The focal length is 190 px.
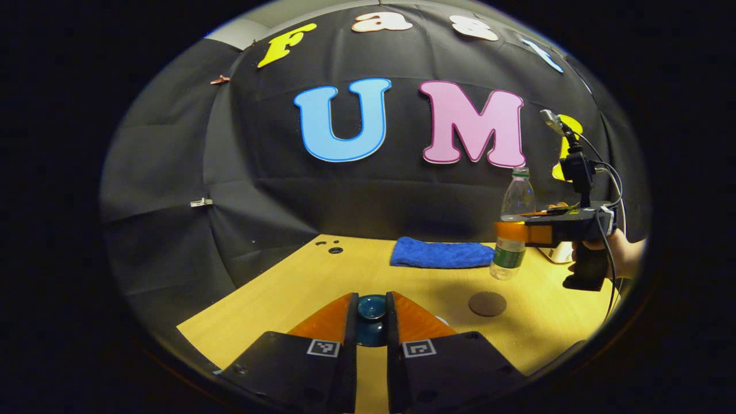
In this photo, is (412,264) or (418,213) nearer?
(412,264)

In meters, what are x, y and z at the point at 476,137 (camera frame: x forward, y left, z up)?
(0.445, -0.333, 0.253)

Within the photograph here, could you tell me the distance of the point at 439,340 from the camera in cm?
6.3

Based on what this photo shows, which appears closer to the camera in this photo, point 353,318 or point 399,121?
point 353,318

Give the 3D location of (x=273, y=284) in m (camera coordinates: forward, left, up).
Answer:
(0.415, 0.261, -0.233)

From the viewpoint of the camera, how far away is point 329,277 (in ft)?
1.544

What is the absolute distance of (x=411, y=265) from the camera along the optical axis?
51.8 cm

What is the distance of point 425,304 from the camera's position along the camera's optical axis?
347 mm

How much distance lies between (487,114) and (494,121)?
0.109 feet

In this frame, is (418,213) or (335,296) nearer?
(335,296)

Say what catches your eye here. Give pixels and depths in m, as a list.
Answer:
- wooden table (287, 287): 0.409 m
- dark teal teacup lid (371, 307): 0.116 m
- coaster (487, 303): 0.302 m
- folded blue towel (440, 254): 0.544 m

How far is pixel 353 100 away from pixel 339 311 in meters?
0.598

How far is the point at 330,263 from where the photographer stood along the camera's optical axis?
0.549 m

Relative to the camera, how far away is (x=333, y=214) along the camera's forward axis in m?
0.683

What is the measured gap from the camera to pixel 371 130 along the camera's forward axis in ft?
1.671

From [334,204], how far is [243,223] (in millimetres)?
424

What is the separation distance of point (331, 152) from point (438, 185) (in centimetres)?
36.6

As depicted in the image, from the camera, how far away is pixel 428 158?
514mm
